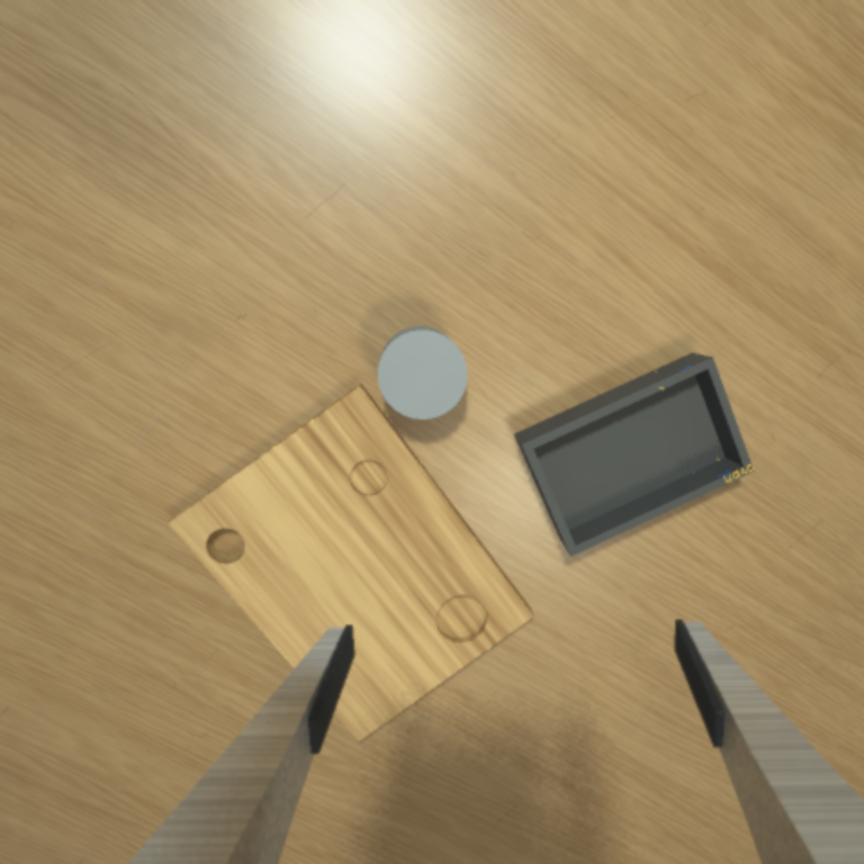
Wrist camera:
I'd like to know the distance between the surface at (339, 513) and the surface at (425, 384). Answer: 3 inches
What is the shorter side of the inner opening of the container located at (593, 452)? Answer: 2 inches
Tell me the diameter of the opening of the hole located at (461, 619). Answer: 1 inch
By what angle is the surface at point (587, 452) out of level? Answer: 0 degrees
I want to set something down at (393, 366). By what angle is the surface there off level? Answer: 0 degrees
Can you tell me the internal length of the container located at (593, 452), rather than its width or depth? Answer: 4 inches
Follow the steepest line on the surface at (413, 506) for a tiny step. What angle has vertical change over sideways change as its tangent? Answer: 0 degrees
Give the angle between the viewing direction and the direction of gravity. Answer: 11 degrees
